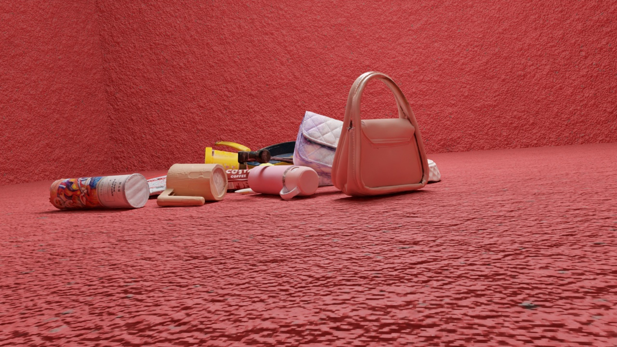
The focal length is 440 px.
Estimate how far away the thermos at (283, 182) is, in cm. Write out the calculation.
Edges: (248, 183), (318, 181)
Actual size across the view ≈ 15.2 cm
Size in pixels = √((318 − 248)² + (183 − 181)²) = 70 px
Distance = focal length × actual size / size in pixels = 440 × 15.2 / 70 = 95.5 cm
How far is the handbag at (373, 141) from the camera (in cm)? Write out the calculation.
Edges: (379, 71), (379, 195)
Actual size across the view ≈ 23.5 cm
Size in pixels = 195 − 71 = 124 px
Distance = focal length × actual size / size in pixels = 440 × 23.5 / 124 = 83.4 cm
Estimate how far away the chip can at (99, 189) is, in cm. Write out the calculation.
Edges: (50, 192), (149, 190)
Actual size across the view ≈ 21.1 cm
Size in pixels = √((149 − 50)² + (192 − 190)²) = 99 px
Distance = focal length × actual size / size in pixels = 440 × 21.1 / 99 = 93.8 cm
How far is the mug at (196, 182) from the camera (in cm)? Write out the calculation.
Edges: (165, 184), (227, 184)
Actual size across the view ≈ 13.0 cm
Size in pixels = 227 − 165 = 62 px
Distance = focal length × actual size / size in pixels = 440 × 13.0 / 62 = 92.3 cm
